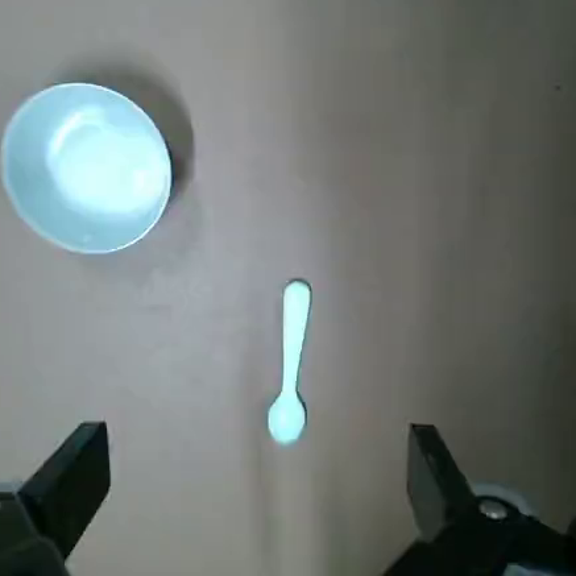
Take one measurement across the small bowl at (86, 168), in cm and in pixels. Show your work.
True size: about 12.4 cm
Opposite edges: (86, 83), (86, 253)
Apparent size = 253 - 83 = 170 px
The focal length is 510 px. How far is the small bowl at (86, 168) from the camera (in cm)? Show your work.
Depth = focal length * true size / apparent size = 510 * 12.4 / 170 = 37.2 cm
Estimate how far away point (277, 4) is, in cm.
37.2
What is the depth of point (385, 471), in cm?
48.4
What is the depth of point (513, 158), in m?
0.40
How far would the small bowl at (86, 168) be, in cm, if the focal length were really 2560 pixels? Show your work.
Depth = focal length * true size / apparent size = 2560 * 12.4 / 170 = 186.7 cm
